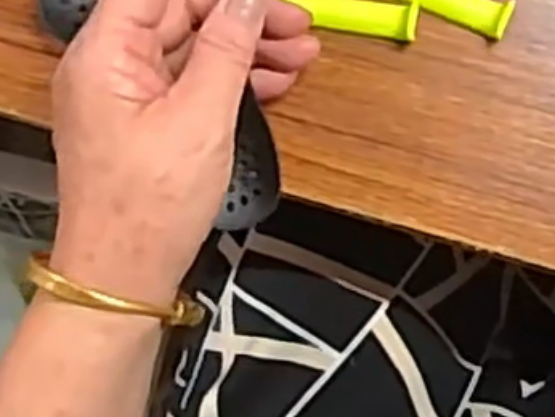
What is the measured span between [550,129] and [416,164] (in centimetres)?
5.8

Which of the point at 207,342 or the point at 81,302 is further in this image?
the point at 207,342

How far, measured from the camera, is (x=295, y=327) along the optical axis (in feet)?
1.605

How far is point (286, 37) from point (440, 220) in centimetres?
9.9

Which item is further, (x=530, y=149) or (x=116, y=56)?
(x=530, y=149)

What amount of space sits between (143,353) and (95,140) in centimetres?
8.0

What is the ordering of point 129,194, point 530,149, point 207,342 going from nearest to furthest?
point 129,194, point 530,149, point 207,342

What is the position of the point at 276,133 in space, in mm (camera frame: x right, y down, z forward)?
(0, -31, 417)

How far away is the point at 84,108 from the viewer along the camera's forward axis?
1.168 ft

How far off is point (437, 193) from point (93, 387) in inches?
6.09

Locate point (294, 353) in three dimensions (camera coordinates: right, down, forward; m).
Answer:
(0.009, 0.070, 0.488)

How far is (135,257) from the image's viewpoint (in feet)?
1.163

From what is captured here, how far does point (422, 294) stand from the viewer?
1.631 feet

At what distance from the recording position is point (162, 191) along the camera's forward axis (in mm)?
352

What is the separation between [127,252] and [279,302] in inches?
6.34

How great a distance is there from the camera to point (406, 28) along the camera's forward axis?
1.348ft

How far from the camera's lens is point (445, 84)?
16.28 inches

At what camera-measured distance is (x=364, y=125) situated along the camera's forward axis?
1.371 feet

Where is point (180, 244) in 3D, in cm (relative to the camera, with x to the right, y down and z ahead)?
(-3.4, 1.3, 36.3)

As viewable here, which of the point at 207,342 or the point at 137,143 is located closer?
the point at 137,143

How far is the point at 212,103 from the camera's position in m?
0.359

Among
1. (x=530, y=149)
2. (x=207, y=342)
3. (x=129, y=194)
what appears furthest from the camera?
(x=207, y=342)

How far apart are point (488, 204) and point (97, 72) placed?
166 mm
